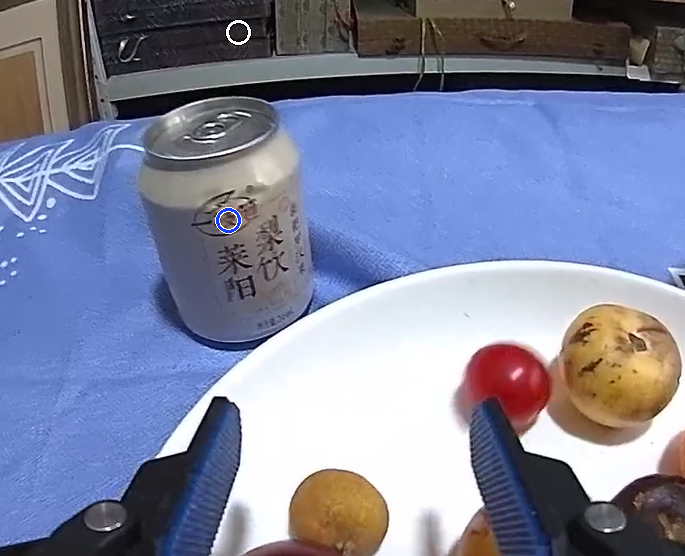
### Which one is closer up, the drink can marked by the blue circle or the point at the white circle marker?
The drink can marked by the blue circle is nearer.

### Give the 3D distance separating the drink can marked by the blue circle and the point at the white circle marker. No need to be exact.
Straight line: 103 centimeters.

